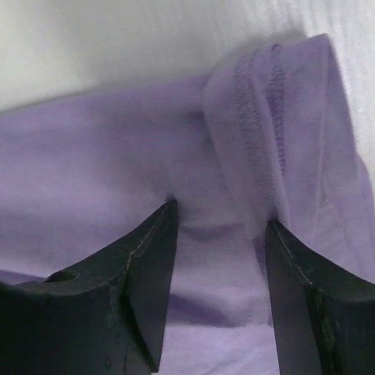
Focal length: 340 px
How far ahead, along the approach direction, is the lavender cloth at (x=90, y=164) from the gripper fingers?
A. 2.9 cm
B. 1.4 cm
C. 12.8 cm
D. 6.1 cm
B
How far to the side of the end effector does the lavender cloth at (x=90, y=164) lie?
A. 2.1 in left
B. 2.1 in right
A
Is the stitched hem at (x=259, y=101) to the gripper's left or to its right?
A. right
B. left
A
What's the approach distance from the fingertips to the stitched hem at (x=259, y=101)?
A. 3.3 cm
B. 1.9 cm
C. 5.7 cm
B
